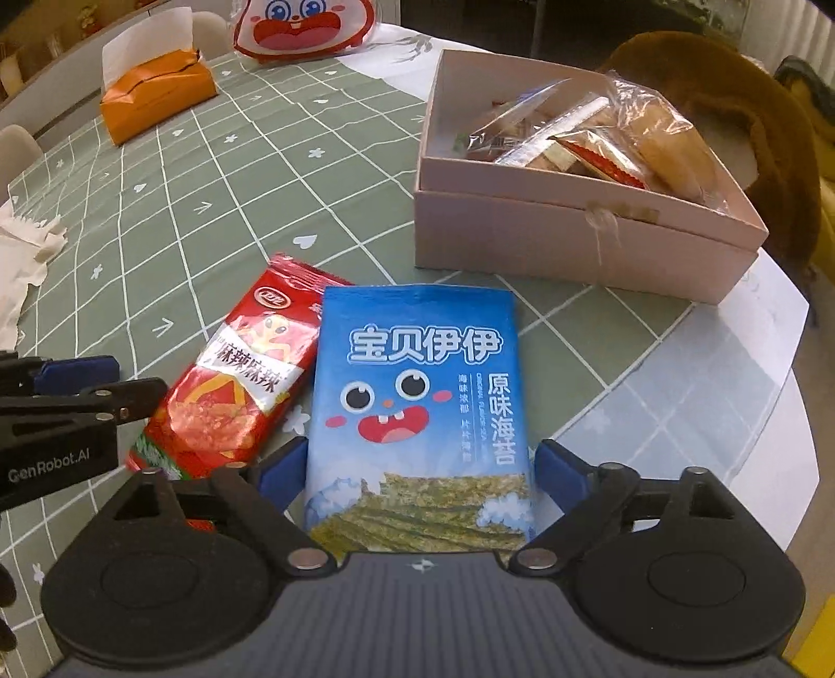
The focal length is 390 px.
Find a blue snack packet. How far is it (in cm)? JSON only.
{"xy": [418, 448], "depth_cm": 12.9}
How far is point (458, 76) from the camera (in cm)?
26.2
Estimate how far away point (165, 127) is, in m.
0.340
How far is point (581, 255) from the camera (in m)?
0.183
